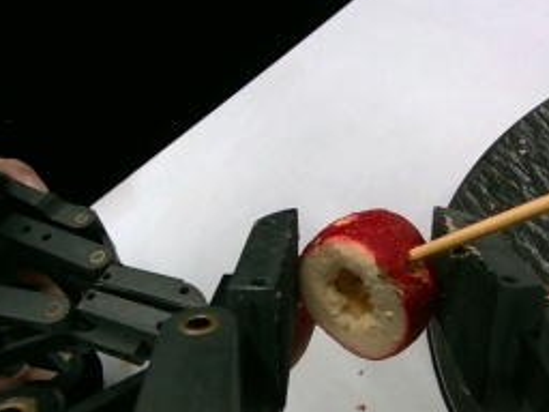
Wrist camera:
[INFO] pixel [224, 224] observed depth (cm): 32.7
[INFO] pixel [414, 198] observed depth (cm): 23.4
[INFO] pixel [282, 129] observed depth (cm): 36.6
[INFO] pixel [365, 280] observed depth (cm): 8.8
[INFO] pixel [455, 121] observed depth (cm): 25.7
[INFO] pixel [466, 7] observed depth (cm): 33.1
